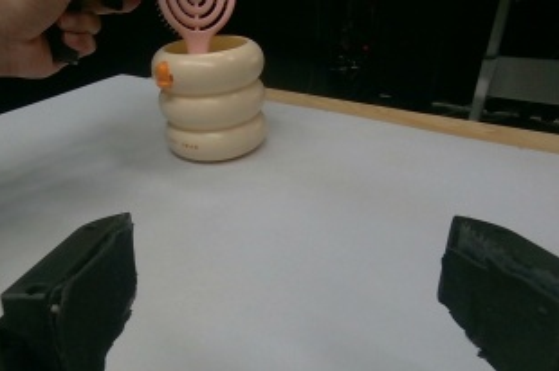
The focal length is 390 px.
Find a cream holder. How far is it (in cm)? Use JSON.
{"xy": [210, 85], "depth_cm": 32.9}
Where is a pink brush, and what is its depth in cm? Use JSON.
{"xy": [197, 18], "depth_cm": 34.3}
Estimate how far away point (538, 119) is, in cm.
173.8
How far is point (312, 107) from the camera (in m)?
0.532
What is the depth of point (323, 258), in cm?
25.4
